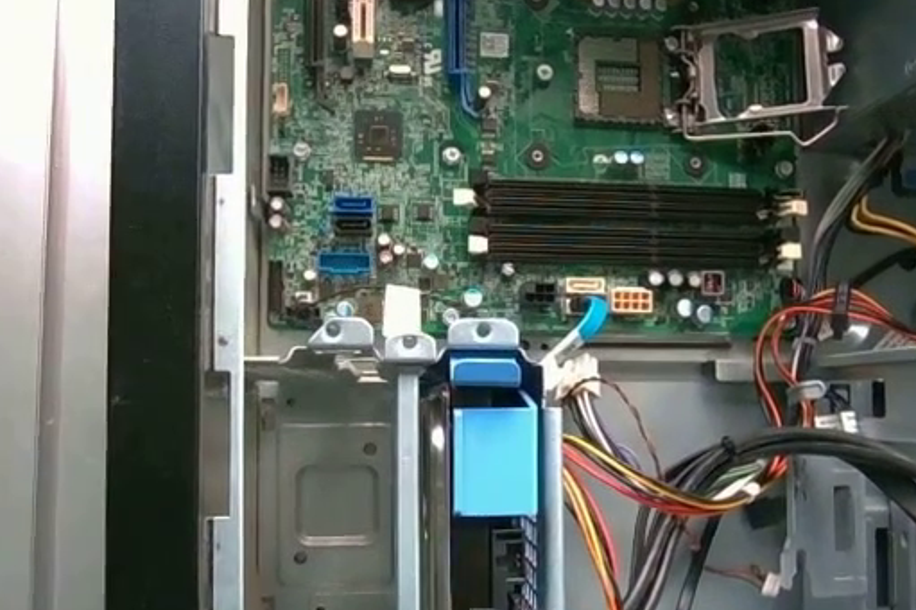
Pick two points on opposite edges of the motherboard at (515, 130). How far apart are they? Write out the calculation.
True size ≈ 24.2 cm
Opposite edges: (271, 121), (794, 141)
Size in pixels = √((794 − 271)² + (141 − 121)²) = 523 px
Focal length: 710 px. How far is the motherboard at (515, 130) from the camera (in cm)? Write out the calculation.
Distance from the camera = focal length × true size ÷ size in pixels = 710 × 24.2 ÷ 523 = 32.9 cm
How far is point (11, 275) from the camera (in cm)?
31.3
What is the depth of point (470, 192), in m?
0.298
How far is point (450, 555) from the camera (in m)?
0.175
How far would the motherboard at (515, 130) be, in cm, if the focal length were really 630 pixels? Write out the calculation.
Distance from the camera = focal length × true size ÷ size in pixels = 630 × 24.2 ÷ 523 = 29.2 cm
